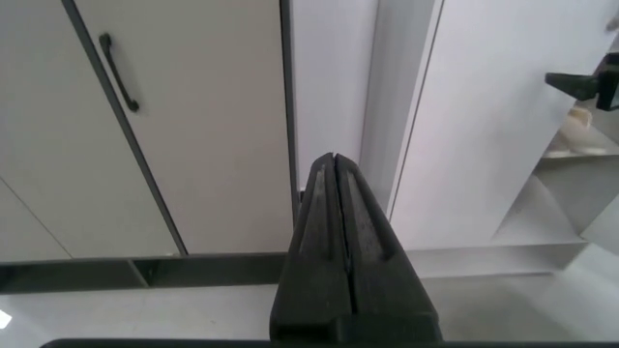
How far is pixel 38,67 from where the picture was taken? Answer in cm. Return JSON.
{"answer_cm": 42.8}
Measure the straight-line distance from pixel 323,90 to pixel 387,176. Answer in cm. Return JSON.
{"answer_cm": 27.5}
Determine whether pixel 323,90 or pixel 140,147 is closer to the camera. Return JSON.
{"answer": "pixel 140,147"}
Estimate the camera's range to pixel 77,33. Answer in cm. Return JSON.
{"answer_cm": 40.5}
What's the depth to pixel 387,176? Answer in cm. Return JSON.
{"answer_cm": 65.0}
